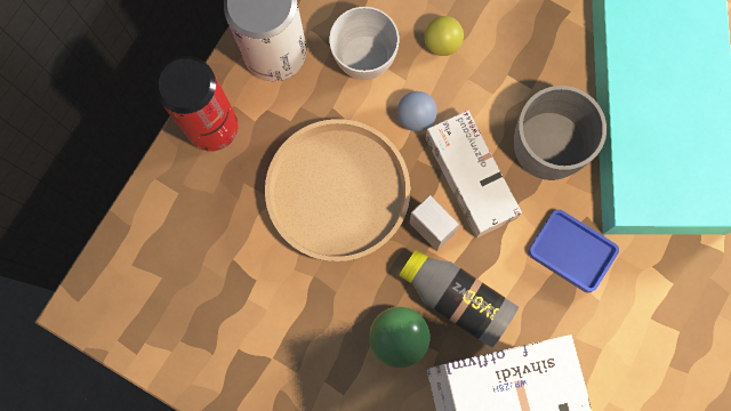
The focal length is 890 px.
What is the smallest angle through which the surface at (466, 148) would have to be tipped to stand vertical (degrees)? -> 90°
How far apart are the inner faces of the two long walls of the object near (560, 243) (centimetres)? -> 5 cm
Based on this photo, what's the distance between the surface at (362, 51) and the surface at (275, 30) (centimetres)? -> 14 cm
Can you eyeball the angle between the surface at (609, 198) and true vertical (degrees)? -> 1°
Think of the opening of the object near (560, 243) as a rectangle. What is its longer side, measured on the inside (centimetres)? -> 7 cm
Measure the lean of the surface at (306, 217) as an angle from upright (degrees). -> 90°
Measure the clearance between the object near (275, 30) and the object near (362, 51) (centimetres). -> 3 cm
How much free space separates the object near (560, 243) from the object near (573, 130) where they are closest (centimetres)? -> 3 cm
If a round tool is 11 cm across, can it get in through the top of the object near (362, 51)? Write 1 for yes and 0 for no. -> 0
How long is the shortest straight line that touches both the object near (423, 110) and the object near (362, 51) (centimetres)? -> 3 cm
